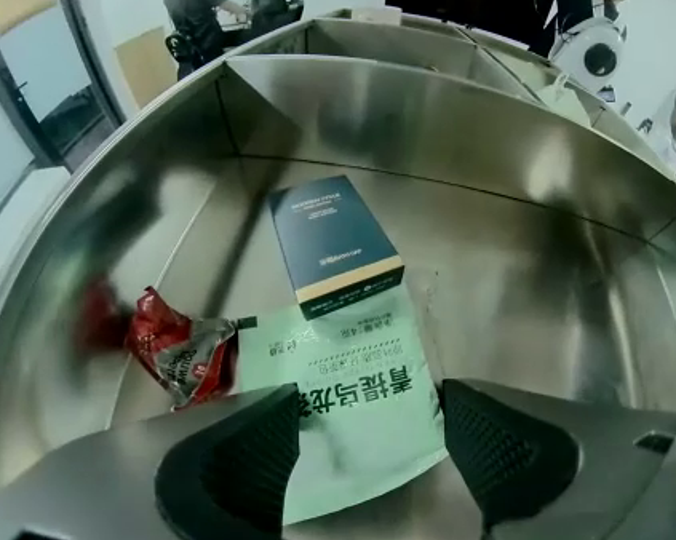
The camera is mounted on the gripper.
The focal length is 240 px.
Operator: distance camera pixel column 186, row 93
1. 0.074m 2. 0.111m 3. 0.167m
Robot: 2
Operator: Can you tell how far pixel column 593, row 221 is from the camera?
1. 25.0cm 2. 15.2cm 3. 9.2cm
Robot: 2
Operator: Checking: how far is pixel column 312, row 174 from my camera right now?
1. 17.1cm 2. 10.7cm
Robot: 1
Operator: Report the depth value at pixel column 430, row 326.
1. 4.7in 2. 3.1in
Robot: 1
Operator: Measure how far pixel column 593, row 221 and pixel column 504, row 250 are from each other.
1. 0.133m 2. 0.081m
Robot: 1
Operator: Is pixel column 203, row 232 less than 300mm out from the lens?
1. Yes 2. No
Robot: 1
